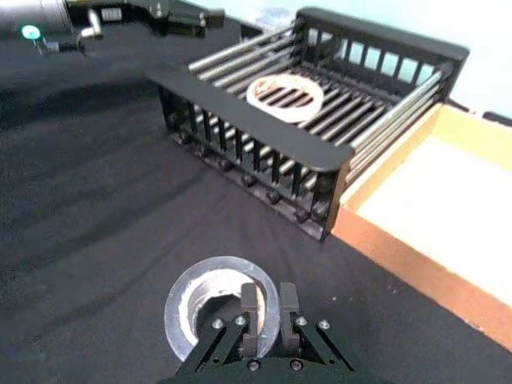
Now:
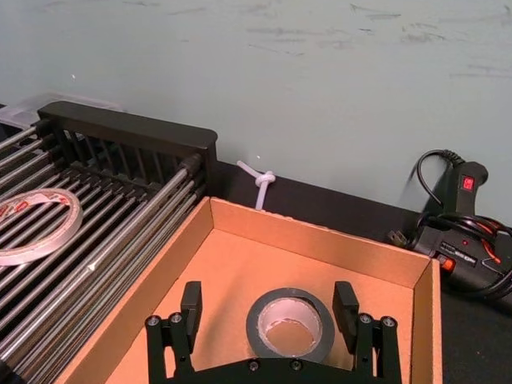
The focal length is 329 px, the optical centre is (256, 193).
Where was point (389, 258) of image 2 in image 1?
out of view
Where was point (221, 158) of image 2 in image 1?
hidden
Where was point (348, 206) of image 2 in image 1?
out of view
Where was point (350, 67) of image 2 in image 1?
out of view
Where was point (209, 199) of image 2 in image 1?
[442, 105]
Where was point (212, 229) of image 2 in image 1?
[427, 137]
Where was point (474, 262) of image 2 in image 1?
out of view
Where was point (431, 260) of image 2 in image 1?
out of view
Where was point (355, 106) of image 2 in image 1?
out of view
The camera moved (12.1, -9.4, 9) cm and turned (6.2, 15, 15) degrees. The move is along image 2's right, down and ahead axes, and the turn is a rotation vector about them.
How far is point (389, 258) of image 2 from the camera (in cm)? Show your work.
In image 1: out of view, so can't triangulate
Depth by eye ~ 26.2 cm
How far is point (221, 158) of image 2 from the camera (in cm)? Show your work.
In image 1: hidden, so can't triangulate
Depth by eye ~ 43.5 cm
